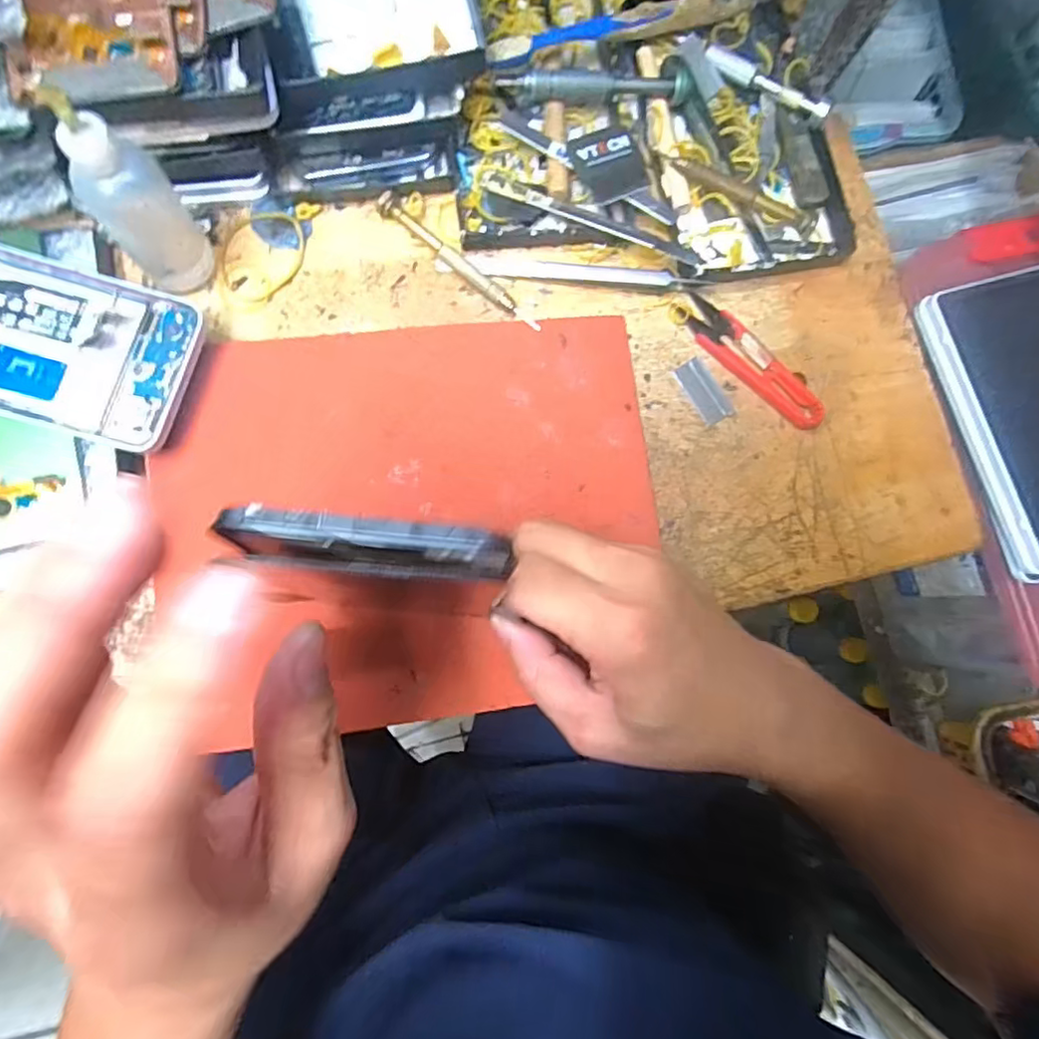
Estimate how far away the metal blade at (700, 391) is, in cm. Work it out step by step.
Edge pixels: (683, 362), (723, 420)
Real size across the view ≈ 4.0 cm
Size in the image = √((723 - 683)² + (420 - 362)²) = 70 px
Focal length ≈ 590 px
Depth = focal length × real size / size in the image = 590 × 4.0 / 70 = 33.7 cm
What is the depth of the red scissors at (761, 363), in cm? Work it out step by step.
Edge pixels: (687, 294), (824, 416)
Real size across the view ≈ 10.3 cm
Size in the image = √((824 - 687)² + (416 - 294)²) = 183 px
Depth = focal length × real size / size in the image = 590 × 10.3 / 183 = 33.2 cm
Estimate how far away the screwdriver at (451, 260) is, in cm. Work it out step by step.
Edge pixels: (379, 196), (537, 331)
Real size across the view ≈ 11.4 cm
Size in the image = √((537 - 379)² + (331 - 196)²) = 208 px
Depth = focal length × real size / size in the image = 590 × 11.4 / 208 = 32.3 cm
